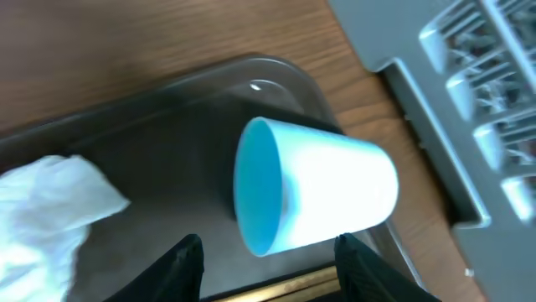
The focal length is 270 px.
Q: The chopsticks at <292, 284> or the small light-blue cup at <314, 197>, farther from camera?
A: The chopsticks
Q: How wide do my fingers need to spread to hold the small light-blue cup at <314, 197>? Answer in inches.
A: 2.5 in
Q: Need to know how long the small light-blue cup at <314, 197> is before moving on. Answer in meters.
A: 0.099 m
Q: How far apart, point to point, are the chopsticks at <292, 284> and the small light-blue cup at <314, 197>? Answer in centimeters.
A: 8.7 cm
